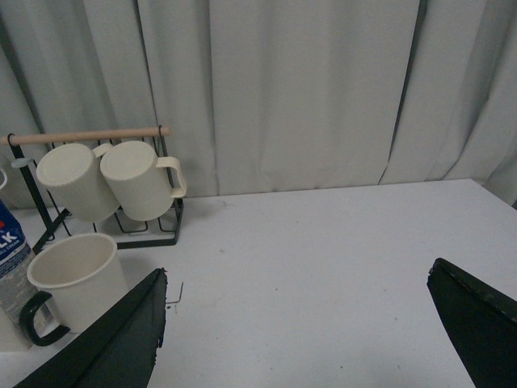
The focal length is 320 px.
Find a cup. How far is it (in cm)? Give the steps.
Location: (133, 171)
Endpoints: (125, 142), (166, 211)
Size in the image = sqrt((166 - 125)**2 + (211 - 142)**2) = 80 px
Actual size ~ 11.5 cm
Depth = focal length * actual size / size in the image = 320 * 11.5 / 80 = 46.0 cm
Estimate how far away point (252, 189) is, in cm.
65.0
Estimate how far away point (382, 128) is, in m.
0.581
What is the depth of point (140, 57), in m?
0.471
